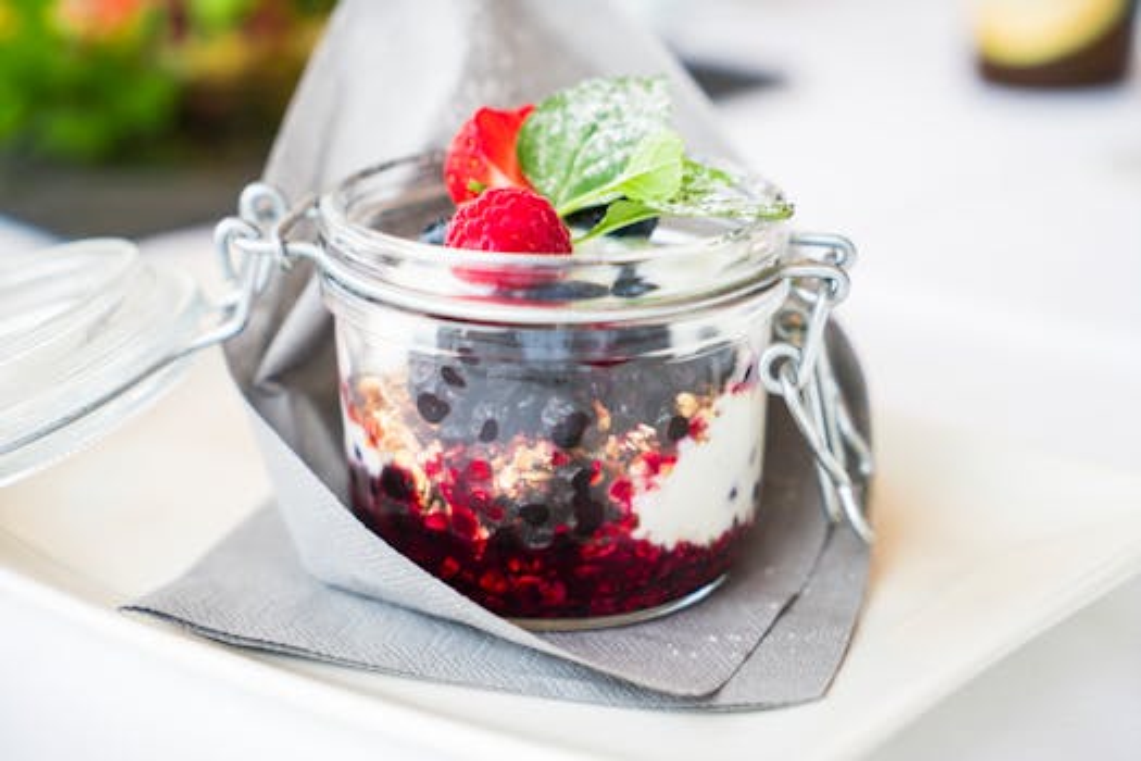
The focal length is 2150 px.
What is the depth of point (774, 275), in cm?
41.0
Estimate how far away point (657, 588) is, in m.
0.414
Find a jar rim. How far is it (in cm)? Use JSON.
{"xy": [527, 305], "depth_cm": 38.3}
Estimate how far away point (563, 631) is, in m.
0.412
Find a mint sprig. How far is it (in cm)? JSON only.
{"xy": [627, 159], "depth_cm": 41.4}
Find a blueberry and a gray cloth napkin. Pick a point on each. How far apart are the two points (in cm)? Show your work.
Blueberry: at (600, 211), depth ~ 42.2 cm
Gray cloth napkin: at (696, 642), depth ~ 40.7 cm
Gap in the image plane ~ 8.4 cm
Depth gap = 42.2 - 40.7 = 1.5 cm
Distance = sqrt(gap in the image plane**2 + depth gap**2) = sqrt(8.4**2 + 1.5**2) = 8.5 cm
